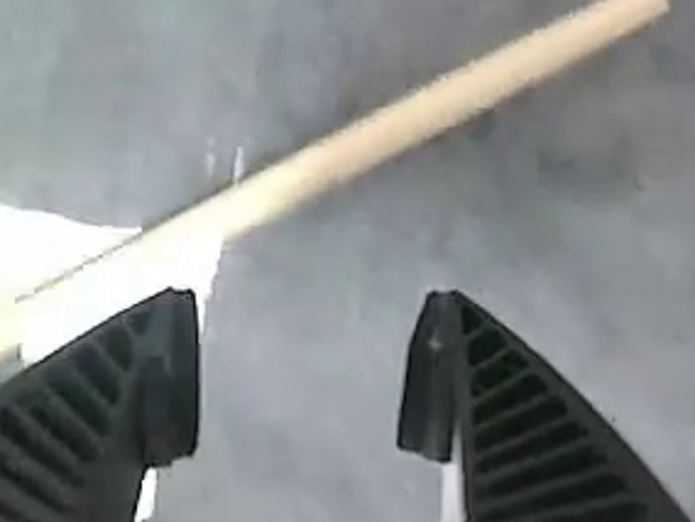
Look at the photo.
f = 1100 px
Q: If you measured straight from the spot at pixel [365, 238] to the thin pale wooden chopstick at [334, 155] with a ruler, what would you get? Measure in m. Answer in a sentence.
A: The vector from the spot at pixel [365, 238] to the thin pale wooden chopstick at [334, 155] has a length of 0.013 meters.
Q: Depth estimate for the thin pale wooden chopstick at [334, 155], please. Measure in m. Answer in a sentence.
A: The camera sees the thin pale wooden chopstick at [334, 155] at a depth of 0.152 meters.
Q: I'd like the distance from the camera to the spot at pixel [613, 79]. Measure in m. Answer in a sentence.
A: Along the camera's viewing axis, the spot at pixel [613, 79] is 0.146 meters out.
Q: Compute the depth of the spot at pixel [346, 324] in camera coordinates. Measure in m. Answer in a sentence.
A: The spot at pixel [346, 324] lies at roughly 0.159 meters from the camera.
